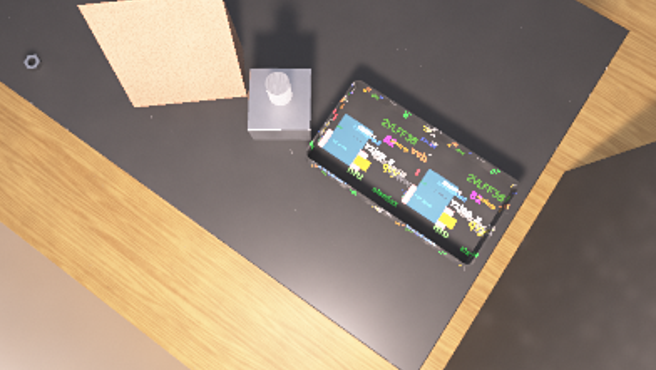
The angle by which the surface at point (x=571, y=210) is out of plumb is 0 deg.
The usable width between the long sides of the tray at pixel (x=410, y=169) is 118 millimetres.
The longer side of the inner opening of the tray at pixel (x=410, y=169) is 236 millimetres.
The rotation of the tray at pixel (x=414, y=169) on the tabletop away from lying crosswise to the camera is 34 deg.
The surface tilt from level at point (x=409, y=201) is 0 deg.
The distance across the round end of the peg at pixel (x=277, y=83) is 28 millimetres.
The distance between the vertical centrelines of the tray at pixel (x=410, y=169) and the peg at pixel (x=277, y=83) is 182 millimetres.
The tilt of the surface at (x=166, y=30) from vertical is 20 deg.
